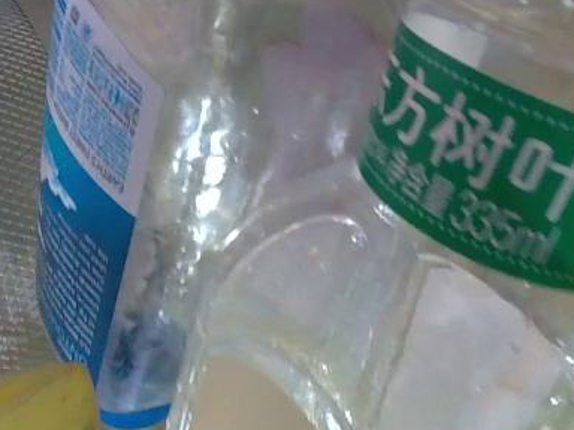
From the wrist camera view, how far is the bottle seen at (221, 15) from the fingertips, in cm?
I'd put it at 6.3 cm.
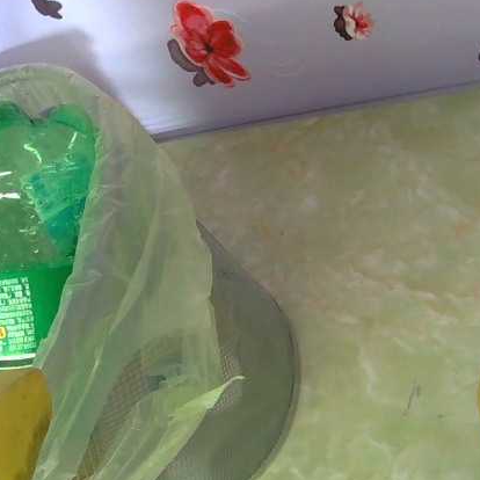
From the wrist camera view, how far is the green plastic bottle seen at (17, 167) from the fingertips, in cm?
I'd put it at 14.3 cm.
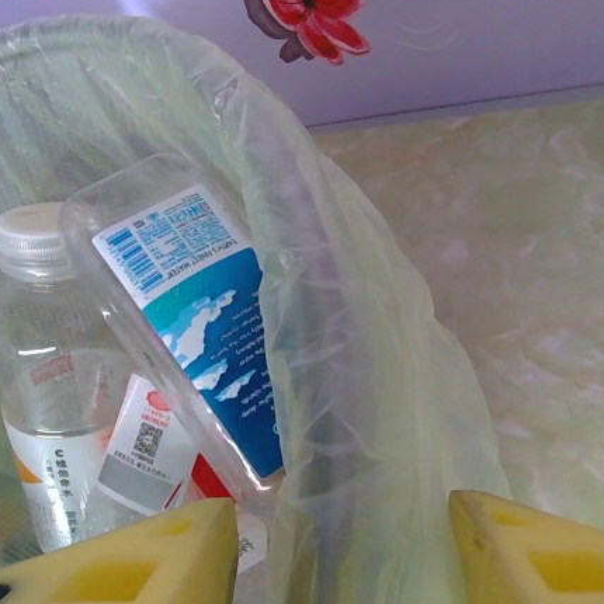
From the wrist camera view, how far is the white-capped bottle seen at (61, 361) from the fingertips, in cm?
I'd put it at 18.2 cm.
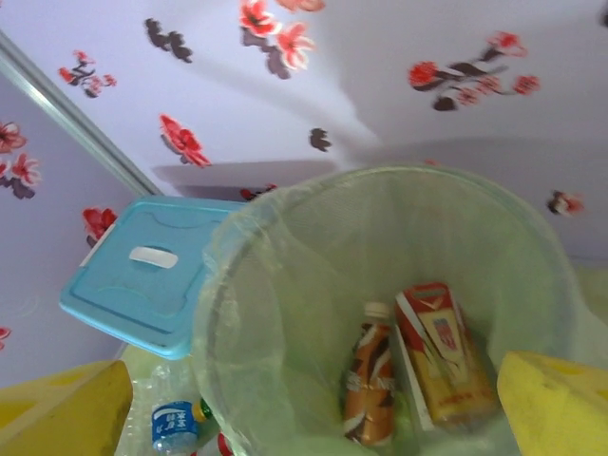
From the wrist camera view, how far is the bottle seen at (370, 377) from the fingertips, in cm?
I'd put it at 37.9 cm.
